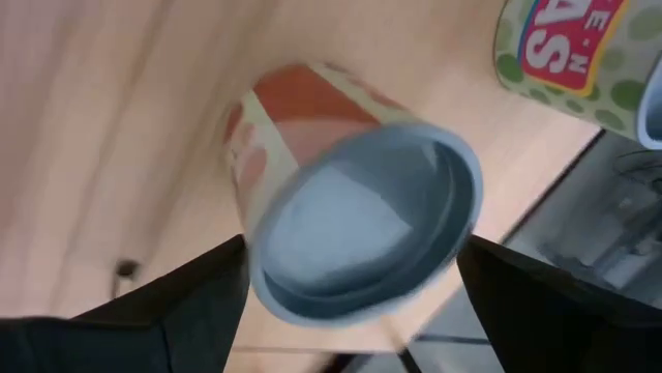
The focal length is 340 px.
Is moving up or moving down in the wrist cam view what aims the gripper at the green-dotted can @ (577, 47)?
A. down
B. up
B
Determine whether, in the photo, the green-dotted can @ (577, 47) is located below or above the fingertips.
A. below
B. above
B
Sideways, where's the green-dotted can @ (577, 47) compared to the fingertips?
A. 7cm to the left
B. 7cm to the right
B
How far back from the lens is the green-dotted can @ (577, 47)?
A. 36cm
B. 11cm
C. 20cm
B
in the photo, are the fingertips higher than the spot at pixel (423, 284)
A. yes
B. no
A
